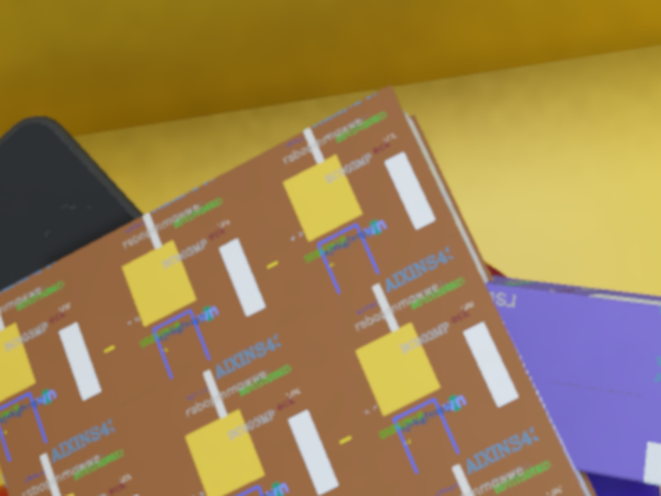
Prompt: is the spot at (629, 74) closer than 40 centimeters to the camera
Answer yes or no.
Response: No

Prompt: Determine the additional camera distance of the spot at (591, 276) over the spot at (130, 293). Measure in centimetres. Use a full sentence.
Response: The depth of the spot at (591, 276) exceeds that of the spot at (130, 293) by 16 centimeters.

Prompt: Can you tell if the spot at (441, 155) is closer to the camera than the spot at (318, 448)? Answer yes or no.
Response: No

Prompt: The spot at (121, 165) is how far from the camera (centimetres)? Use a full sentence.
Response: The estimated depth of the spot at (121, 165) from the camera is 54 centimeters.

